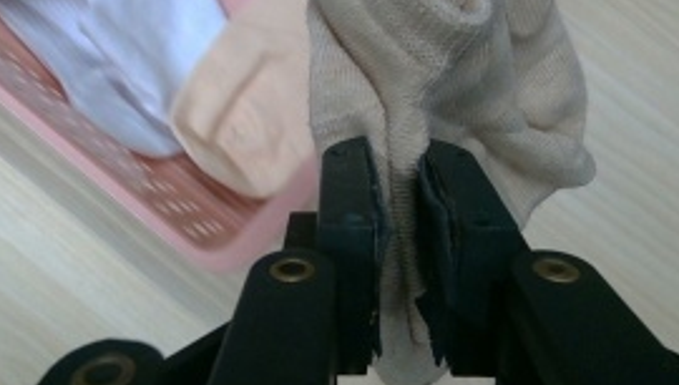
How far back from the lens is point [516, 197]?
14.0 cm, roughly.

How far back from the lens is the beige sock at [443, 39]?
9.1 cm, roughly.

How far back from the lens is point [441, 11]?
8.8 cm, roughly.

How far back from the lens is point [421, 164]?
9.6 cm, roughly.

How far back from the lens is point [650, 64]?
30.0 cm, roughly.

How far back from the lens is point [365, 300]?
8.0 cm, roughly.

